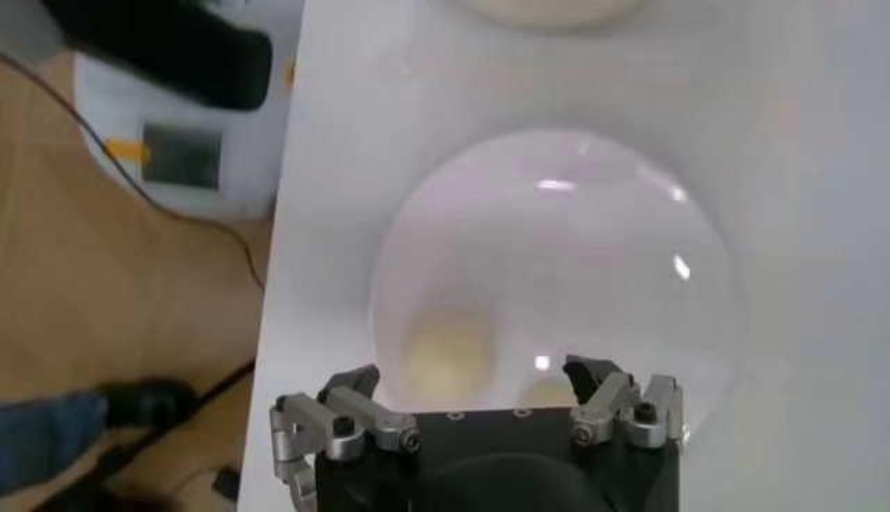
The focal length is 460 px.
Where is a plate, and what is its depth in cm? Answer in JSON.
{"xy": [598, 223], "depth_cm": 41.3}
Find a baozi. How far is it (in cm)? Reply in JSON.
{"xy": [448, 348], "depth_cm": 41.0}
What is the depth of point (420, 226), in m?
0.403
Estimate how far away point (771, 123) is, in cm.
42.8
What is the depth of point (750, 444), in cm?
41.7
